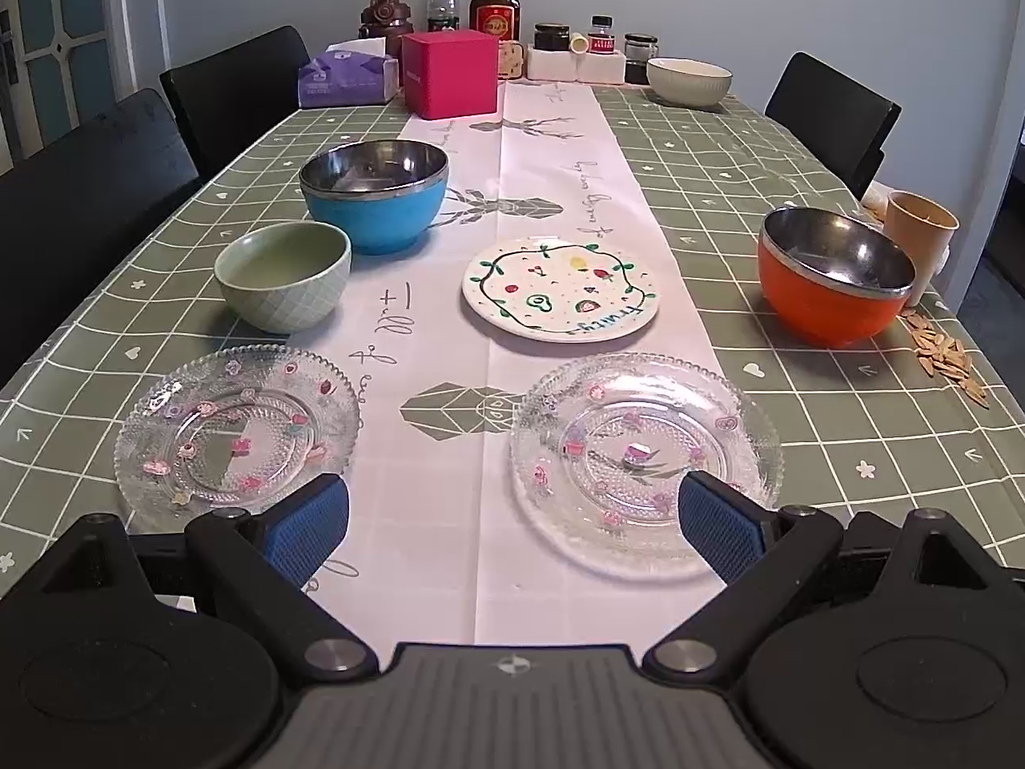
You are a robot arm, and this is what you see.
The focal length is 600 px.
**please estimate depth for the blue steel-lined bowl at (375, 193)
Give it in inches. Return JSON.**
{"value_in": 17.1}

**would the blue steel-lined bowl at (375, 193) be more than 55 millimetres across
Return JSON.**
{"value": true}

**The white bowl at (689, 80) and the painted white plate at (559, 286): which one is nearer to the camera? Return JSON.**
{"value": "painted white plate"}

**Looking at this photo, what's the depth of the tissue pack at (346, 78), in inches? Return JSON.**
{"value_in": 34.1}

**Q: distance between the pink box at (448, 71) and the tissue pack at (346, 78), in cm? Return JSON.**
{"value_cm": 19.2}

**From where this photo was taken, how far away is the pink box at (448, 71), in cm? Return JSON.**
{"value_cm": 79.3}

